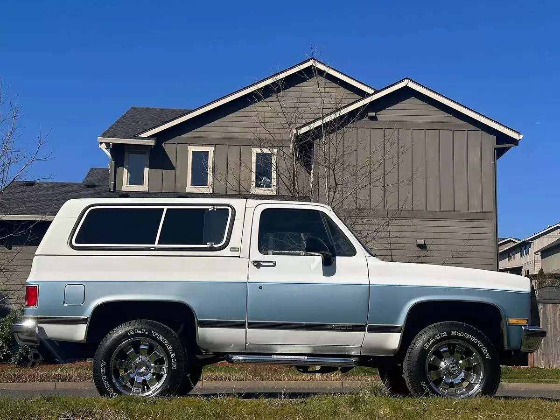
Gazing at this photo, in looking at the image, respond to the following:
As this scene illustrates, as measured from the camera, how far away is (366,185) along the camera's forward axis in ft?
51.8

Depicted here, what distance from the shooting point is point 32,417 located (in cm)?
489

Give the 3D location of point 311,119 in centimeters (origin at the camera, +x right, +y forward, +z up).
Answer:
(99, 1897, 289)

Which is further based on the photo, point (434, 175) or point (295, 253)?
point (434, 175)

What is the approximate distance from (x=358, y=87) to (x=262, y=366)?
451 inches

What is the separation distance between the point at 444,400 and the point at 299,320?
5.19 ft

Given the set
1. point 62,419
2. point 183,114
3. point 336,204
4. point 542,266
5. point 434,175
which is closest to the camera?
point 62,419

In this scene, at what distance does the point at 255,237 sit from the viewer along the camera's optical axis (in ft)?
20.9

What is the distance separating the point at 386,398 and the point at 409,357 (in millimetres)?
723

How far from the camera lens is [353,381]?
34.5 feet

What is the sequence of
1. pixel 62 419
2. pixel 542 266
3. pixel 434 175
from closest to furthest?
pixel 62 419, pixel 434 175, pixel 542 266

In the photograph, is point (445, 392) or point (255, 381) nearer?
point (445, 392)

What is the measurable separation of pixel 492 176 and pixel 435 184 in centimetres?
173

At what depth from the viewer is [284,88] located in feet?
63.7

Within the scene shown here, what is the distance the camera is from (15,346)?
13.4 m

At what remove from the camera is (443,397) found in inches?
228

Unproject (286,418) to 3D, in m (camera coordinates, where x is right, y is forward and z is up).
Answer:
(0.06, 5.00, -1.76)

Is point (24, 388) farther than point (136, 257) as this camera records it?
Yes

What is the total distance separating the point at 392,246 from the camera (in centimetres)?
1738

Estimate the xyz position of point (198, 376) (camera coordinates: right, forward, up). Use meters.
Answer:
(-0.96, 6.99, -1.97)

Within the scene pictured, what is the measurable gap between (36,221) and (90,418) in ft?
45.2

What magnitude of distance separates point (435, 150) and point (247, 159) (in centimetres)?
592

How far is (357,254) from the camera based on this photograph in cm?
632
